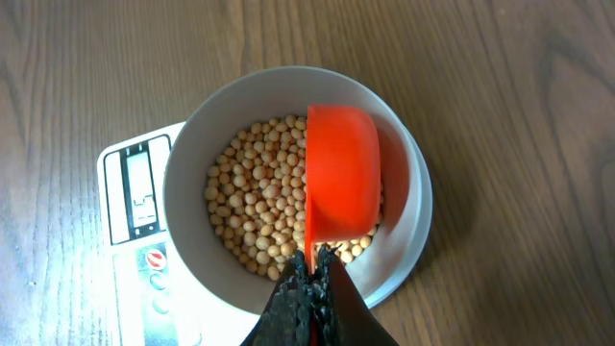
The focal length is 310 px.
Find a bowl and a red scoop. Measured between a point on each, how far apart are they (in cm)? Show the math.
Bowl: at (274, 92), depth ≈ 17.0 cm
Red scoop: at (342, 149), depth ≈ 12.3 cm
Gap across the image ≈ 4.6 cm
Depth gap = 17.0 − 12.3 = 4.7 cm
Distance = √(gap across the image² + depth gap²) = √(4.6² + 4.7²) = 6.6 cm
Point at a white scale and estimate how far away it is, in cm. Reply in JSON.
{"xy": [165, 312], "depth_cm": 19.5}
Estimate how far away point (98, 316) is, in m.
0.215
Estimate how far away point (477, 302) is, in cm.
20.2
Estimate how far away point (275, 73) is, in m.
0.158
